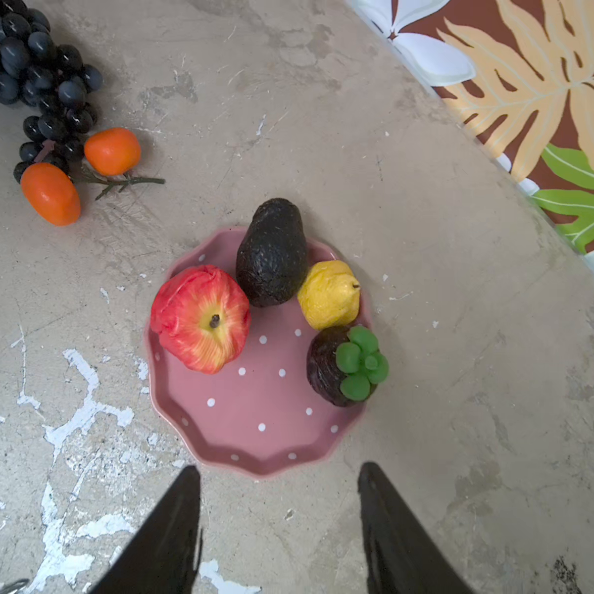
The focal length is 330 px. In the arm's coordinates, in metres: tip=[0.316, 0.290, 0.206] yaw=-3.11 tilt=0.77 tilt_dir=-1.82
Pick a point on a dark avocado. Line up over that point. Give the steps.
Dark avocado: pixel (272, 252)
Spot straight below the gripper: (215, 427)
Gap right in the picture ≈ 0.031 m
Gap up in the picture ≈ 0.119 m
Picture right, in the arm's axes = (cos(yaw), sin(yaw)) = (cos(-3.11), sin(-3.11)) = (-1.000, -0.032)
Picture up, in the arm's axes = (-sin(yaw), cos(yaw)) = (0.032, -1.000)
Move = gap right × picture right + gap up × picture up = 0.031 × (-1.000, -0.032) + 0.119 × (0.032, -1.000) = (-0.027, -0.120) m
Goal = tip + move = (0.316, 0.290) + (-0.027, -0.120) = (0.289, 0.170) m
Length of the move = √((-0.027)² + (-0.120)²) = 0.123 m
Lined up before moving (within 0.02 m)? 0.123 ≥ 0.02, so no
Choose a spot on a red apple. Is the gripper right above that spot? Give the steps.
Red apple: pixel (200, 319)
Spot straight below the gripper: (215, 427)
Gap right in the picture ≈ -0.019 m
Gap up in the picture ≈ 0.068 m
Picture right, in the arm's axes = (cos(yaw), sin(yaw)) = (cos(-3.11), sin(-3.11)) = (-1.000, -0.032)
Picture up, in the arm's axes = (-sin(yaw), cos(yaw)) = (0.032, -1.000)
Move = gap right × picture right + gap up × picture up = -0.019 × (-1.000, -0.032) + 0.068 × (0.032, -1.000) = (0.021, -0.067) m
Goal = tip + move = (0.316, 0.290) + (0.021, -0.067) = (0.337, 0.223) m
Length of the move = √(0.021² + (-0.067)²) = 0.070 m
Lined up (within 0.02 m)? 0.070 ≥ 0.02, so no
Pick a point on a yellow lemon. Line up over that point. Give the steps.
Yellow lemon: pixel (329, 293)
Spot straight below the gripper: (215, 427)
Gap right in the picture ≈ 0.079 m
Gap up in the picture ≈ 0.095 m
Picture right, in the arm's axes = (cos(yaw), sin(yaw)) = (cos(-3.11), sin(-3.11)) = (-1.000, -0.032)
Picture up, in the arm's axes = (-sin(yaw), cos(yaw)) = (0.032, -1.000)
Move = gap right × picture right + gap up × picture up = 0.079 × (-1.000, -0.032) + 0.095 × (0.032, -1.000) = (-0.076, -0.098) m
Goal = tip + move = (0.316, 0.290) + (-0.076, -0.098) = (0.240, 0.192) m
Length of the move = √((-0.076)² + (-0.098)²) = 0.124 m
Lined up before moving (within 0.02 m)? 0.124 ≥ 0.02, so no
